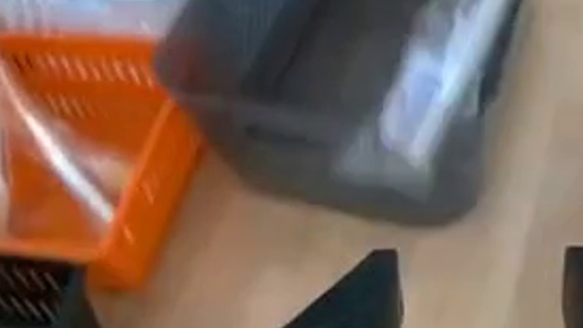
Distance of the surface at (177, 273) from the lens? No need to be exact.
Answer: It's 33 centimetres away.
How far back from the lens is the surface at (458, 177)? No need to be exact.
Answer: Maybe 27 centimetres.
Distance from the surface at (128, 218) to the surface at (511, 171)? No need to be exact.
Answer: Close to 17 centimetres.
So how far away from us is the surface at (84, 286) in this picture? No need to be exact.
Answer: It's about 27 centimetres away.
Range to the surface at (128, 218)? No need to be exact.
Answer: That's 29 centimetres.
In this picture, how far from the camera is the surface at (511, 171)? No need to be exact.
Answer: About 31 centimetres from the camera.
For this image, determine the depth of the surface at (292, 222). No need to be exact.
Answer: 33 centimetres.
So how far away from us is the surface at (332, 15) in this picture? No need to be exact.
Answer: Roughly 40 centimetres.
